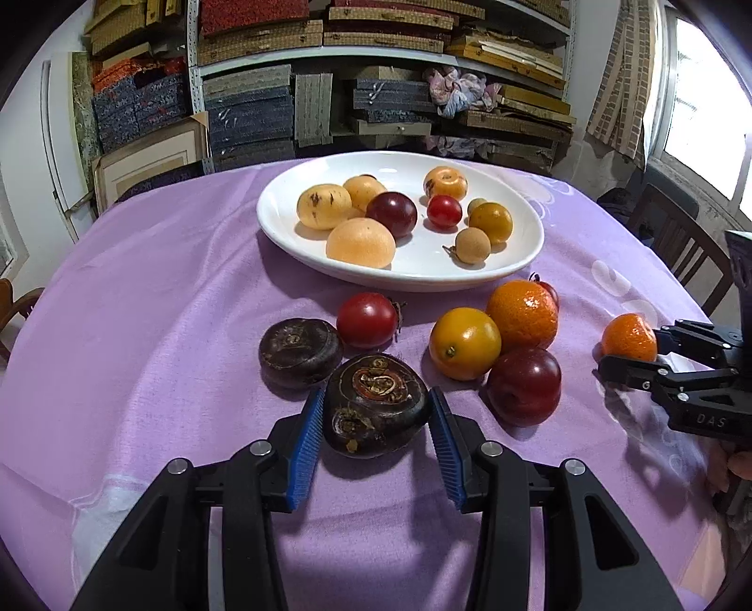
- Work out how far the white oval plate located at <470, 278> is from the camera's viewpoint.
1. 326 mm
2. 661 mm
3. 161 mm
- 3
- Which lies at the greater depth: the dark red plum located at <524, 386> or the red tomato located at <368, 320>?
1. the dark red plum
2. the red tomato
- 2
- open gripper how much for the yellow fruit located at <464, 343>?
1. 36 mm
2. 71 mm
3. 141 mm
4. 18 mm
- 1
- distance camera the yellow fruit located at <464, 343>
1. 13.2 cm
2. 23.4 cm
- 1
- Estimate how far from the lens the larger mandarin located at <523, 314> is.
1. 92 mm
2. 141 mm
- 2
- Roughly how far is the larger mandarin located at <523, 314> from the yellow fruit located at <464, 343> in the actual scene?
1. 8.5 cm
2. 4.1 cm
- 2
